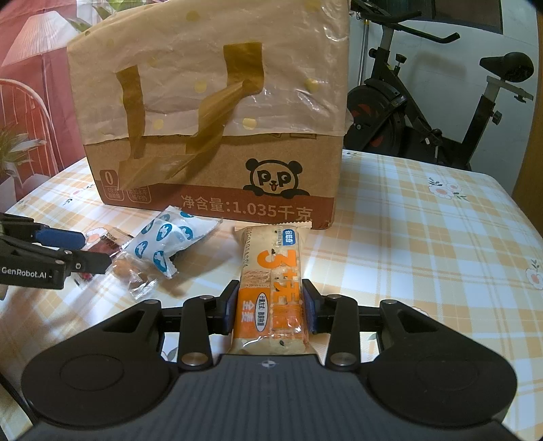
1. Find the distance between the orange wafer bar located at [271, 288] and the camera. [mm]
Roughly 125 mm.
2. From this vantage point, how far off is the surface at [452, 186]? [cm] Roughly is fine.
Roughly 29 cm.
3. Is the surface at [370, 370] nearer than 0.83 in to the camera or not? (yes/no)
No.
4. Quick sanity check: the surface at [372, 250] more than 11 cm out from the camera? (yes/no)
Yes.
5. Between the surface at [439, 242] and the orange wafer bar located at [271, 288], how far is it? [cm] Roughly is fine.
Roughly 18 cm.
